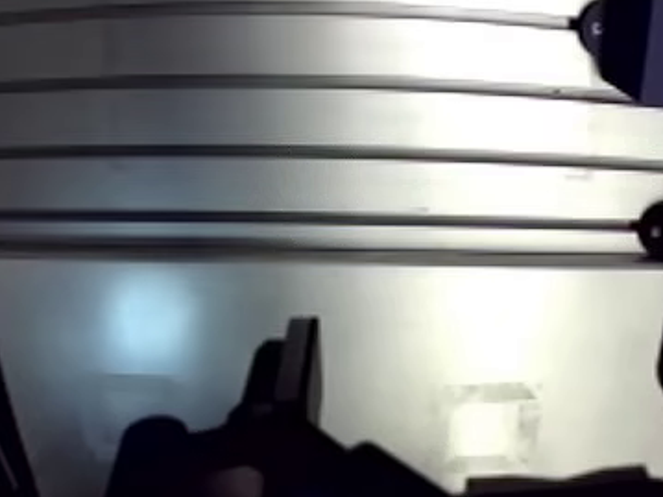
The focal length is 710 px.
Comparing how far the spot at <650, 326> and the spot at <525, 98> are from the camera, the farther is the spot at <650, 326>.
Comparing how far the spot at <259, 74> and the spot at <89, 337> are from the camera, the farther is the spot at <89, 337>.
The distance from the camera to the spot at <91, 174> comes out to 19.5 inches.
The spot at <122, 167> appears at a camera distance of 19.4 inches.
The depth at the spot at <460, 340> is 21.4 inches.
